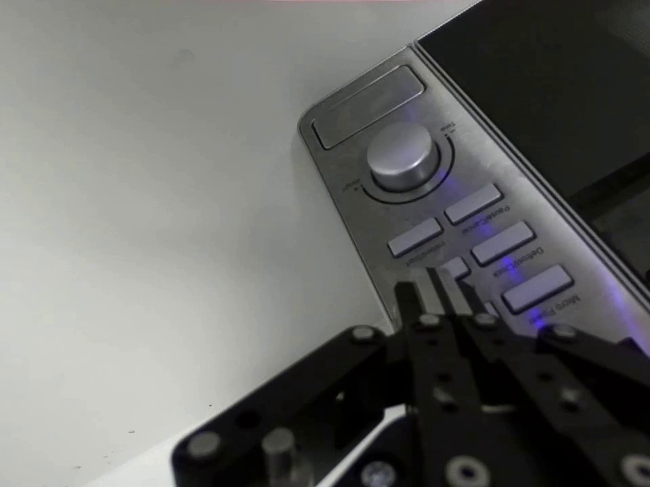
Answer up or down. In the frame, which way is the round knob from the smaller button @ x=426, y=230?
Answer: up
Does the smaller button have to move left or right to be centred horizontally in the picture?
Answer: left
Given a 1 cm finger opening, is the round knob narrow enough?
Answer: no
